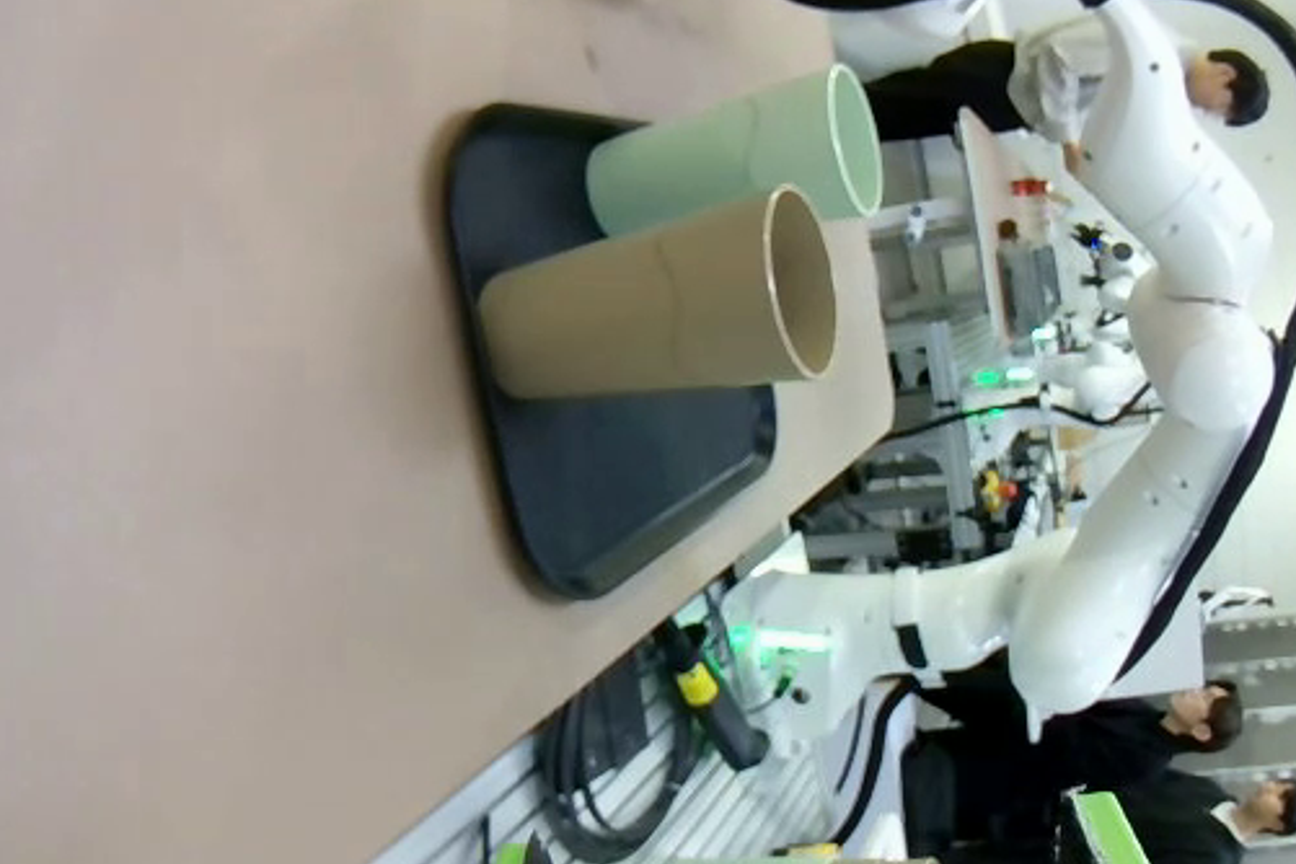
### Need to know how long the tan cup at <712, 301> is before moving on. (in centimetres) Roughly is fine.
16 centimeters

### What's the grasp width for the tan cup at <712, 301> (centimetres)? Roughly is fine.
7 centimeters

